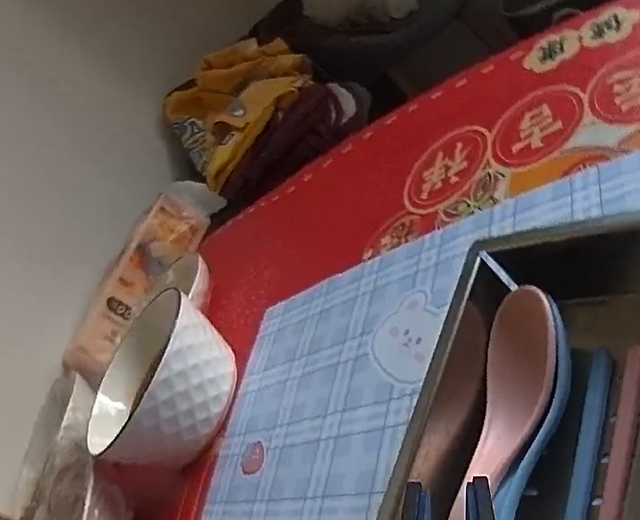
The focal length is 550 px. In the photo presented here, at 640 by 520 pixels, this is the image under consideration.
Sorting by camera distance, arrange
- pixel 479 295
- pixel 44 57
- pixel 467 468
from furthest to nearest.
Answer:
pixel 44 57
pixel 479 295
pixel 467 468

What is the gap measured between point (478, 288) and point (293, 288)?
24.2 cm

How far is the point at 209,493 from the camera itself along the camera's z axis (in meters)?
0.358

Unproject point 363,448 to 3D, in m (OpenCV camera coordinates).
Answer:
(0.020, 0.093, 0.264)

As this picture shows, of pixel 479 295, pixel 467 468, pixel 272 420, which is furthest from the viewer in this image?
pixel 272 420

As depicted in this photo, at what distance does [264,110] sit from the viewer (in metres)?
0.770

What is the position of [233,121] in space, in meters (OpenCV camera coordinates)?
(-0.137, -0.212, 0.825)

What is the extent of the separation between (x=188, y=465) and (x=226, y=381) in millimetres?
76

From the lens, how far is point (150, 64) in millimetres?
997

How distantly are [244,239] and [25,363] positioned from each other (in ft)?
1.213

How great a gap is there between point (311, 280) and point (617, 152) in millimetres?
242

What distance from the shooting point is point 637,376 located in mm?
168

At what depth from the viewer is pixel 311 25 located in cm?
94.7

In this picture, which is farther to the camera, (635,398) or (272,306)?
(272,306)

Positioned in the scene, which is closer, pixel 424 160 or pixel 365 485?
pixel 365 485

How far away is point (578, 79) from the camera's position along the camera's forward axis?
1.071 ft

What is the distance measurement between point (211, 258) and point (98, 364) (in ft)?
0.626

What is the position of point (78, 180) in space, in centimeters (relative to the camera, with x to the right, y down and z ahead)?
(-39.6, -14.3, 83.5)

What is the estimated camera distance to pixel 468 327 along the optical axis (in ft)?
0.690

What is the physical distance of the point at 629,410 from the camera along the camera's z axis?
0.163 m

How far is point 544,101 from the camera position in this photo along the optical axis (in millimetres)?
339

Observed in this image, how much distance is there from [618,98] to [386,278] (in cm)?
18.1

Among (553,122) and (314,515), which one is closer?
(314,515)
